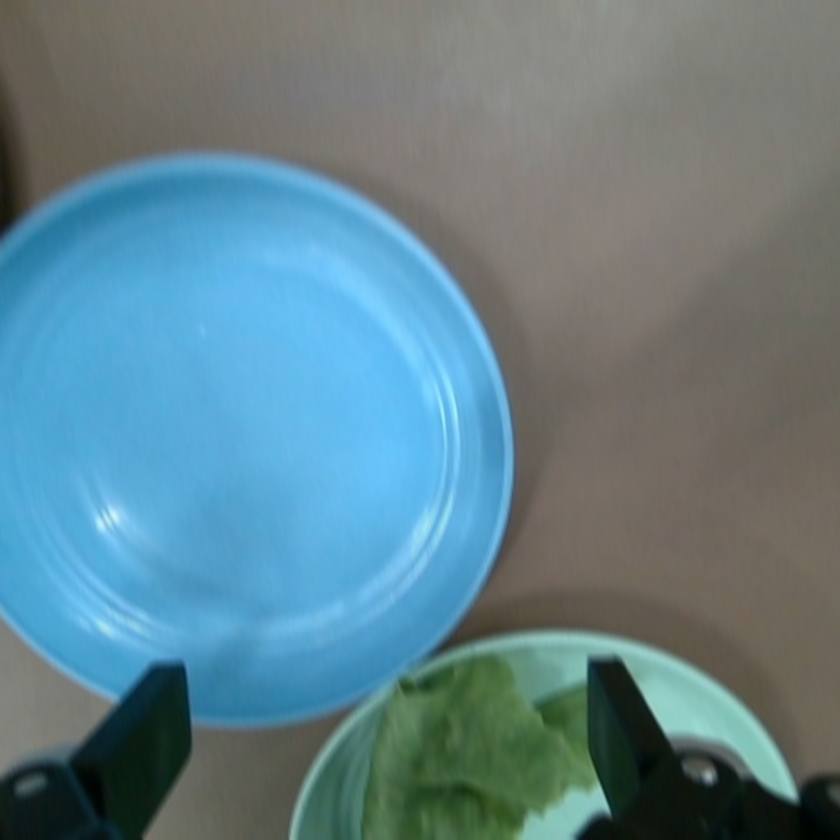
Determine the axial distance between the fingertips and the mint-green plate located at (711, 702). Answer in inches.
Still 2.9 inches.

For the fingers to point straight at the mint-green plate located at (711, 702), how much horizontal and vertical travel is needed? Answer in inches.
That's 4.4 inches to the right and 2.0 inches down.

